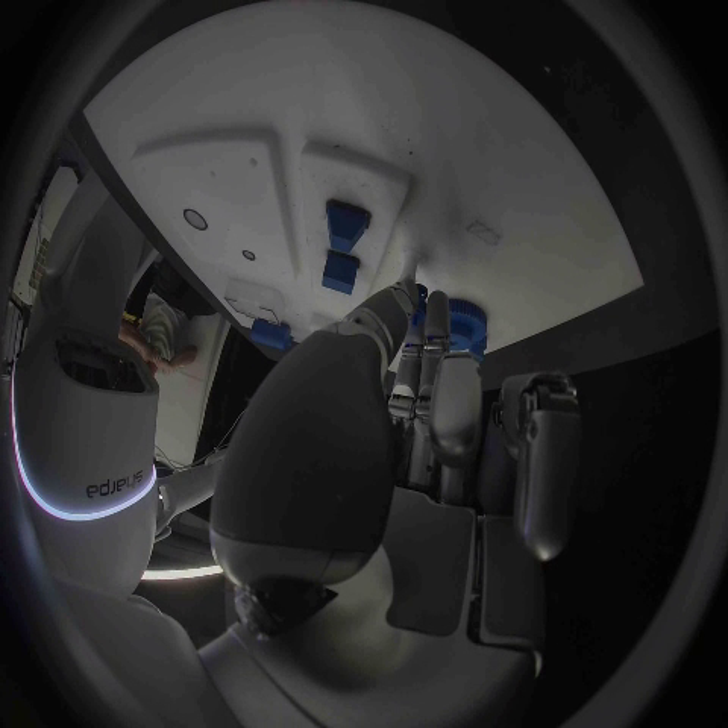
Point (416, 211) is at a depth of 9.9 cm.
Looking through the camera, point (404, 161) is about 7.6 cm away.
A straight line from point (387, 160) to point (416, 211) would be 2.9 cm long.
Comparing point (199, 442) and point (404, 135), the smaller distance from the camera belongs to point (404, 135).
